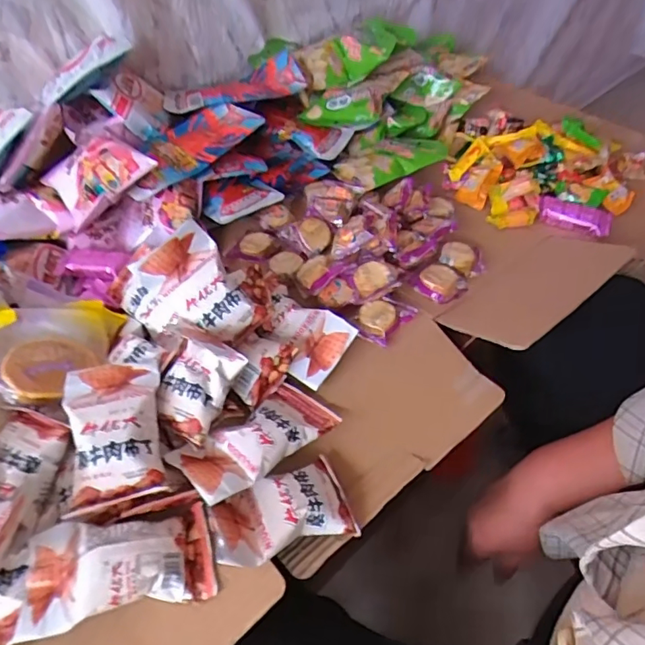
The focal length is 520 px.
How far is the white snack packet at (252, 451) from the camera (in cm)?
46.5
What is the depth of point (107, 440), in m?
0.417
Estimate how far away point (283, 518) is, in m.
0.402
